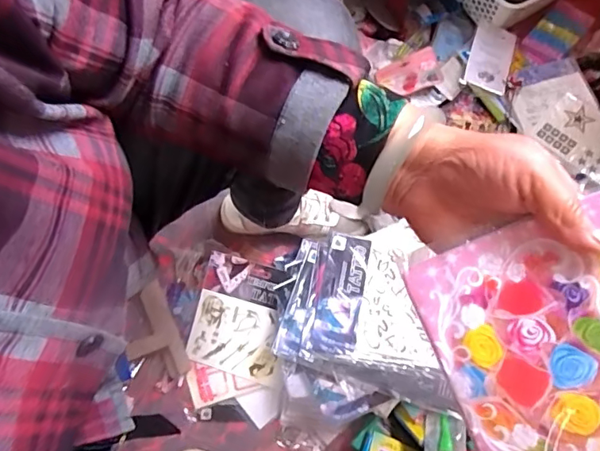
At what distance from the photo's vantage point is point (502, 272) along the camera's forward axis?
0.278 meters

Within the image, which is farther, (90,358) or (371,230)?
(371,230)

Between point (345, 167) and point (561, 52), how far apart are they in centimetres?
73.1

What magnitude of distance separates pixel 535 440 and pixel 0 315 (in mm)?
274

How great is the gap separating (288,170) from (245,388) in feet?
1.717

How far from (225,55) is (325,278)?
46.1cm

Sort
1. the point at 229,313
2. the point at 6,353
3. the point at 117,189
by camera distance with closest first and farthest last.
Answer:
the point at 6,353, the point at 117,189, the point at 229,313

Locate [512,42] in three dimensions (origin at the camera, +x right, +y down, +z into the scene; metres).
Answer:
(0.356, -0.307, 0.849)

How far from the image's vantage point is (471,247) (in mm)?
284

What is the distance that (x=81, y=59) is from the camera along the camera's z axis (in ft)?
0.858

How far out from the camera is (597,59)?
838 millimetres

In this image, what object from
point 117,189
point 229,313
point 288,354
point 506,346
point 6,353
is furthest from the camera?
point 229,313

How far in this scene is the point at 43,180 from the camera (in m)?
0.245

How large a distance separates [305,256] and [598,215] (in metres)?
0.514

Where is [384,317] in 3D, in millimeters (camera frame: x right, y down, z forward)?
(118, 128, 705)

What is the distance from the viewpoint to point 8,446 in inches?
9.72

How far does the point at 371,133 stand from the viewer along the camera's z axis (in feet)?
0.958

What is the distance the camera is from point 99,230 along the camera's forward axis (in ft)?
0.967

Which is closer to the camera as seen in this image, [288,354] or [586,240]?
[586,240]

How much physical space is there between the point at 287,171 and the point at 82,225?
0.127 metres

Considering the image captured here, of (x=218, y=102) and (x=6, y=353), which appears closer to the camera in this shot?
(x=6, y=353)

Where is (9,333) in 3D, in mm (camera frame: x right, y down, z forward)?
(-139, 52, 241)

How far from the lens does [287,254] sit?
0.811 m
